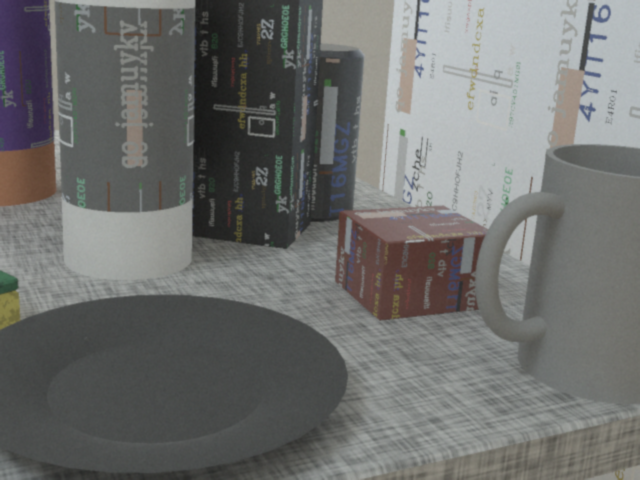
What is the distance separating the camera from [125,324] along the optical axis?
400 mm

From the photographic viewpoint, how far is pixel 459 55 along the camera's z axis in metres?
0.901

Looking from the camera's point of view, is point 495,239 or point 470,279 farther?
point 470,279

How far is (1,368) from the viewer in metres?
0.346

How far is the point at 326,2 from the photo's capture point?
108.22 inches

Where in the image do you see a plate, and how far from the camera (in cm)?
(162,383), 35.8 cm

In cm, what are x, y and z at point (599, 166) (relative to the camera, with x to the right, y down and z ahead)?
(13.6, -3.6, 41.2)

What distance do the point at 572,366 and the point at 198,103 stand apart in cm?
28.6

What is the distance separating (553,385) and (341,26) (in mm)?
2505

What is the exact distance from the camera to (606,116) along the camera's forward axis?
28.26 inches

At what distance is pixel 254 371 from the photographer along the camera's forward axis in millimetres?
373

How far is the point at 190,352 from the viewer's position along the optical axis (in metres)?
0.388

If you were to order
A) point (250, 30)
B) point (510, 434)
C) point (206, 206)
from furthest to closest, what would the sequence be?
point (206, 206)
point (250, 30)
point (510, 434)

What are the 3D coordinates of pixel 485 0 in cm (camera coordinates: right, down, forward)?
(16.7, -24.2, 85.3)

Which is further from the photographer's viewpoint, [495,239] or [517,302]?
[517,302]

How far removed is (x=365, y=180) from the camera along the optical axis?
2918 mm

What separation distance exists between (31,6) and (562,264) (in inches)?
16.10

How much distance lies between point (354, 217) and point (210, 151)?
4.83 inches
